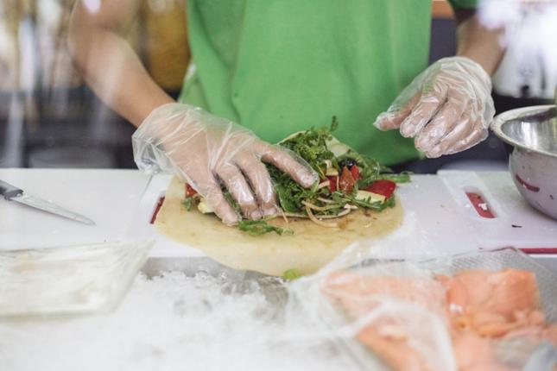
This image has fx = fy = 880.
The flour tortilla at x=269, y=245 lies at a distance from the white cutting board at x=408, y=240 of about 16.5 centimeters.
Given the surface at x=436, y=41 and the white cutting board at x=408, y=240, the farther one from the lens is the surface at x=436, y=41.
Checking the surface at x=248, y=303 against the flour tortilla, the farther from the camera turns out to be the flour tortilla.
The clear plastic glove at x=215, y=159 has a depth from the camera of 106.9 centimeters.
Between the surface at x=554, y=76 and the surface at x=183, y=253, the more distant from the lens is the surface at x=554, y=76.
